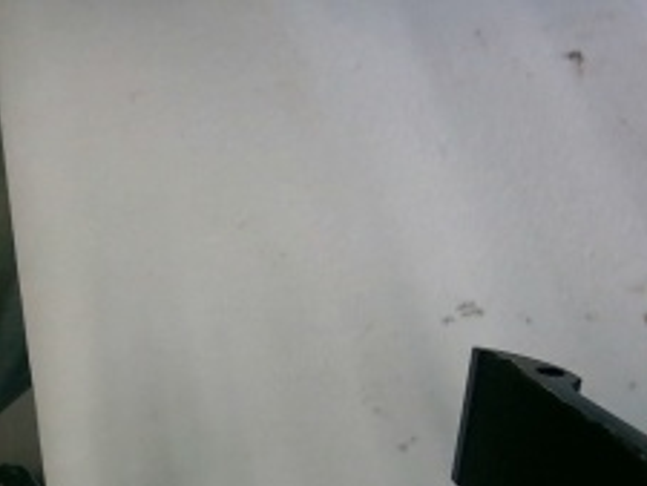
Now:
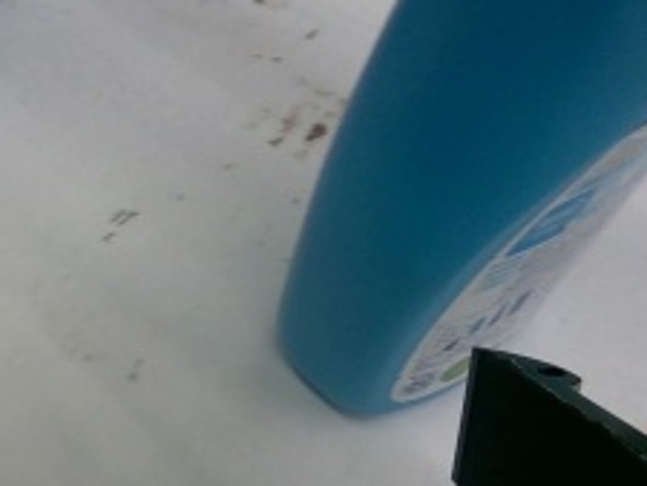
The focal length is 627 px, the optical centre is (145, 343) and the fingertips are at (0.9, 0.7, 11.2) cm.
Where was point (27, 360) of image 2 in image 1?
[331, 383]
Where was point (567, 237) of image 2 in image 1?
out of view
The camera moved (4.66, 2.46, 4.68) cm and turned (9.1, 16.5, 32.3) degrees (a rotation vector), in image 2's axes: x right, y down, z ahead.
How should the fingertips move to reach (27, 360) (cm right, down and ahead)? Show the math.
Match in image 1: (331, 383)
Lens distortion: small
Corrected for the turn = (331, 383) rotated by (-9.1, -16.5, -32.3) degrees = (175, 422)
Shift in x = 175 − 27 = 148 px
Pixels from centre = 175 − 145 = 30 px
Depth = (focal length × move right − pixels from centre × move ahead) ÷ shift = (627 × 4.66 − 30 × 4.68) ÷ 148 = (2921.82 − 140.4) ÷ 148 = 2781.42 ÷ 148 = 18.8 cm
Right of the camera = (x − centre x) × depth ÷ focal length = (27 − 145) × 18.8 ÷ 627 = -3.5 cm
Down from the camera = (y − centre y) × depth ÷ focal length = (360 − 343) × 18.8 ÷ 627 = 0.5 cm
From the fingertips = (right, down, depth) − fingertips = (-3.5, 0.5, 18.8) − (0.9, 0.7, 11.2) = (-4.4, -0.2, 7.6) cm
Between the fingers? no
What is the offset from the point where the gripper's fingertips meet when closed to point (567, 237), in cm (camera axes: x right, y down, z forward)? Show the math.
Match in image 1: out of view, so can't triangulate
Depth by eye ≈ 12.8 cm
Right of the camera = (x − centre x) × depth ÷ focal length = (567 − 145) × 12.8 ÷ 627 = 8.6 cm
Down from the camera = (y − centre y) × depth ÷ focal length = (237 − 343) × 12.8 ÷ 627 = -2.2 cm
From the fingertips = (right, down, depth) − fingertips = (8.6, -2.2, 12.8) − (0.9, 0.7, 11.2) = (7.7, -2.9, 1.6) cm
Between the fingers? no
